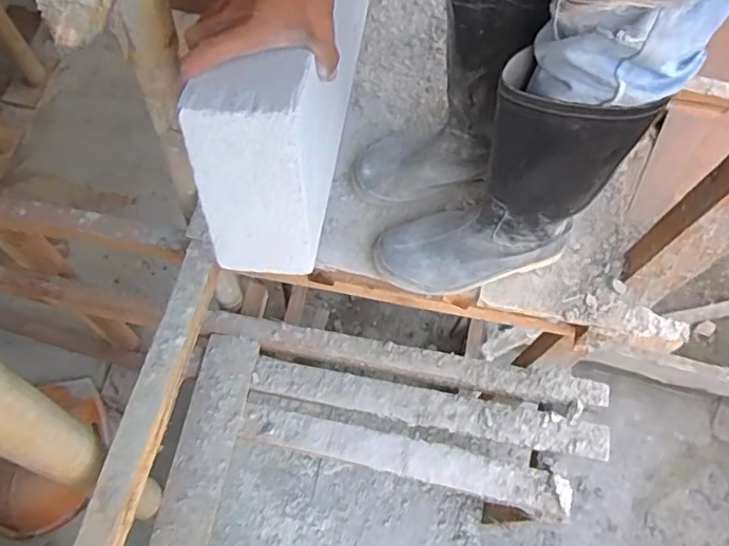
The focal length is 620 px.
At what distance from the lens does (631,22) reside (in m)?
0.469

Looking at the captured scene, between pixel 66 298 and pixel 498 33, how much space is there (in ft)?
3.213

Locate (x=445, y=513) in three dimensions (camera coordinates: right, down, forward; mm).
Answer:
(208, 621, 1611)

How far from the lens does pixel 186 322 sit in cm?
80.0

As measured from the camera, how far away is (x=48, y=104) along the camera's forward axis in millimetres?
2118

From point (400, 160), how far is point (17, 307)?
160.2 centimetres

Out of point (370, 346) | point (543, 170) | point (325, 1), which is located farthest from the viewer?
point (370, 346)

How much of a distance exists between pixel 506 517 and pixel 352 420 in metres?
0.470

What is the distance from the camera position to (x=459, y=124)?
77.8 cm

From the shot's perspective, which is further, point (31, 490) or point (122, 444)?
point (31, 490)

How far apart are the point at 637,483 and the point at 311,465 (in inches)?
61.19

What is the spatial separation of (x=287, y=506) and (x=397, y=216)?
1011 millimetres

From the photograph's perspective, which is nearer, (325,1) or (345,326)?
(325,1)

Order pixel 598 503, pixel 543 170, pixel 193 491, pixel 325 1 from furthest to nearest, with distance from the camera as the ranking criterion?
pixel 598 503 > pixel 193 491 > pixel 543 170 > pixel 325 1

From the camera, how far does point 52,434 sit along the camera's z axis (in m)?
0.620

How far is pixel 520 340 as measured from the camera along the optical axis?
2.278 meters

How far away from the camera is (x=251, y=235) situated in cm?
58.7

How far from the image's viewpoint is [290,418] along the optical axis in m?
1.186

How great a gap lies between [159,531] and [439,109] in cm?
87.1

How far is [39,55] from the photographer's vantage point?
213.5 cm

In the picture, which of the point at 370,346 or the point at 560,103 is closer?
the point at 560,103

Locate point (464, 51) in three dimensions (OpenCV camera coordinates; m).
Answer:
(0.106, -0.235, 0.664)

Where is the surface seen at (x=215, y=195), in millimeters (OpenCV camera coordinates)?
(-134, -70, 555)
